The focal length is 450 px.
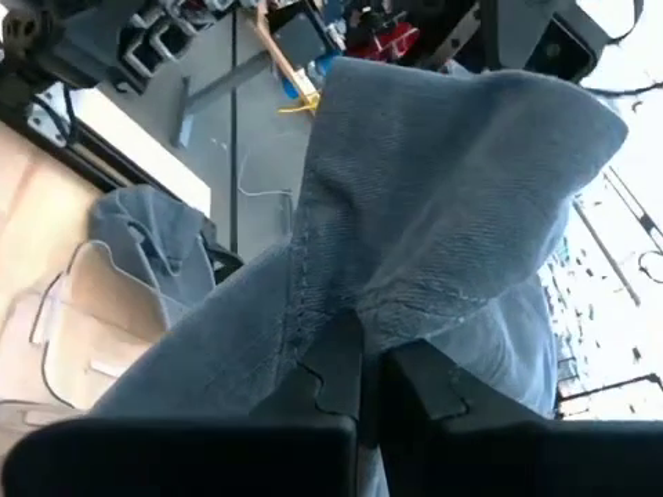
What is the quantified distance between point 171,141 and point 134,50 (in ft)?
1.561

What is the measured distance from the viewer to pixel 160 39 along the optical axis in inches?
80.08

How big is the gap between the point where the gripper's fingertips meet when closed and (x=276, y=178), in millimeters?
3510

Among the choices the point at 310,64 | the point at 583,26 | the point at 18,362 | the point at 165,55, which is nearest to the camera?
the point at 583,26

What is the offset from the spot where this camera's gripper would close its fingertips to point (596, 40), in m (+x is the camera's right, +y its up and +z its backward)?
(0.148, 0.141, -0.155)

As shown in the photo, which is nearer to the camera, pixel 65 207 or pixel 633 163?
pixel 65 207

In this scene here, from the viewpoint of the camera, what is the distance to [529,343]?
0.381 feet

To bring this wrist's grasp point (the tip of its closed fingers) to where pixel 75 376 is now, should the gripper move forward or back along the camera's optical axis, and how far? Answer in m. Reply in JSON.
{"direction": "forward", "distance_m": 0.370}

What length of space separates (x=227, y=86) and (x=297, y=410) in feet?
8.972

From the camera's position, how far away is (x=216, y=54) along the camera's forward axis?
337.7 centimetres

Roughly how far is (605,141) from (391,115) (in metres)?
0.047

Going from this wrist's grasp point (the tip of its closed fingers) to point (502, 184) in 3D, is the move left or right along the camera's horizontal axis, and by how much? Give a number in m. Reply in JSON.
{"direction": "right", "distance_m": 0.030}

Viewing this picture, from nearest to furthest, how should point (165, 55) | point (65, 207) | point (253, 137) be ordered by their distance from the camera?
point (65, 207), point (165, 55), point (253, 137)

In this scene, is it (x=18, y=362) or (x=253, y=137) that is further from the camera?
(x=253, y=137)

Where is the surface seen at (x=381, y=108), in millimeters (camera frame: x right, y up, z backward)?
(12, 34, -110)

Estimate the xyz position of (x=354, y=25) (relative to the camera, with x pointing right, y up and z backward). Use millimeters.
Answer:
(230, 2309, -4605)

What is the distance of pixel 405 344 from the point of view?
0.083 m

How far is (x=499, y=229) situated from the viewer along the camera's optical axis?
0.096m

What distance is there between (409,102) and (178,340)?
0.081 meters

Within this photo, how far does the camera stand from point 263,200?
3.181 meters

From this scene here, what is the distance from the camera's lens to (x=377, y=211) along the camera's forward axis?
0.107 m

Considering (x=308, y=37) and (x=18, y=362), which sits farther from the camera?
(x=308, y=37)

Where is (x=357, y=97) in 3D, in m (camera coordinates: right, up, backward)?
(0.006, 0.037, -0.110)

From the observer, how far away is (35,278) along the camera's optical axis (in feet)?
1.578

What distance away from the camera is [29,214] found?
506 millimetres

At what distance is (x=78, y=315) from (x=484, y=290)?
1.769 ft

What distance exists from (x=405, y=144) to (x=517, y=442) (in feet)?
0.267
